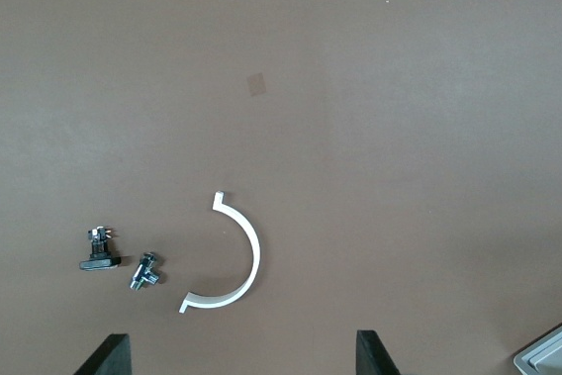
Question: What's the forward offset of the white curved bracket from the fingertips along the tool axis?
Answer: Something like 40.5 centimetres.

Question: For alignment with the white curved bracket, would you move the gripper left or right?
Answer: I'm going with left.

